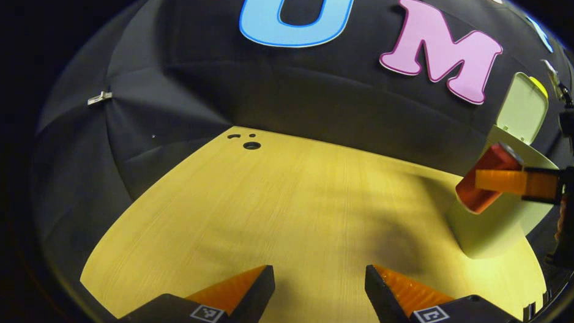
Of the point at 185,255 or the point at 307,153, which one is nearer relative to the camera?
the point at 185,255

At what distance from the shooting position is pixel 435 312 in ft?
0.144

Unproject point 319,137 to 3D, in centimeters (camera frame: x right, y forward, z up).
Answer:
(10.3, 63.2, 9.1)

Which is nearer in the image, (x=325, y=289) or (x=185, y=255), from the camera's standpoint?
(x=325, y=289)

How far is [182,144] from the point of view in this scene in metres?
0.644

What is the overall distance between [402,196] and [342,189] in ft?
0.563

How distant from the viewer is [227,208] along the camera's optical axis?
36.2 centimetres

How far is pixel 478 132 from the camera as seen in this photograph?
1.337ft

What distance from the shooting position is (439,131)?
475mm

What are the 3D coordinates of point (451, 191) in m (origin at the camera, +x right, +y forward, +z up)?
(0.543, 0.477, -0.099)

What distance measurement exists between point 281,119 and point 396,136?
376 mm

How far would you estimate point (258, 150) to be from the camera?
1.924 ft

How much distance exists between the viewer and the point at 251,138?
0.646m

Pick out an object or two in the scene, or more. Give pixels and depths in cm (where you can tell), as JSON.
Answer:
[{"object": "garbage bin", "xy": [492, 227]}, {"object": "light wood-grain tabletop", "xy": [269, 214], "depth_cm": 35.7}]

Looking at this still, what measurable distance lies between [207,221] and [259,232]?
10.0 centimetres

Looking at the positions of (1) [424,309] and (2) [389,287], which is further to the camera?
(2) [389,287]

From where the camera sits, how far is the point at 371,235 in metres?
0.319

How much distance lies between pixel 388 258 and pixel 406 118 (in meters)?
0.450
